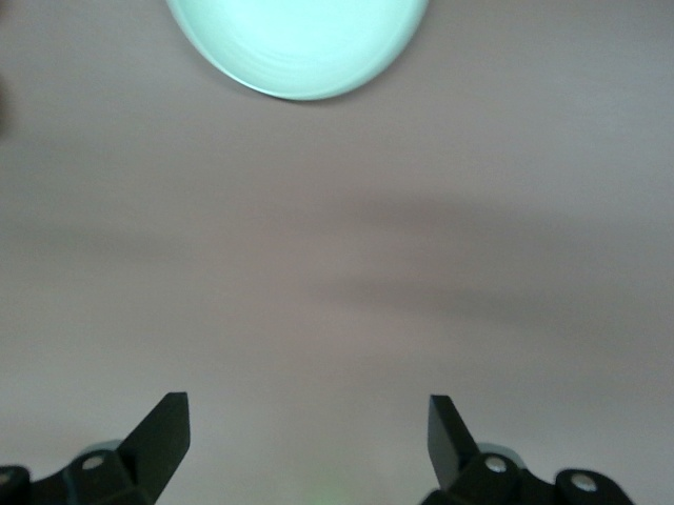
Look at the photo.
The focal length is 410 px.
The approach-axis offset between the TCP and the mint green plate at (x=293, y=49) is 241 mm.
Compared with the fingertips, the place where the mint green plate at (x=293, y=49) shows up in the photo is higher.
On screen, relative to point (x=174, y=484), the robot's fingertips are higher.
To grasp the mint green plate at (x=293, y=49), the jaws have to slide left.
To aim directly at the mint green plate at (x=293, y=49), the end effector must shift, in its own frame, up.
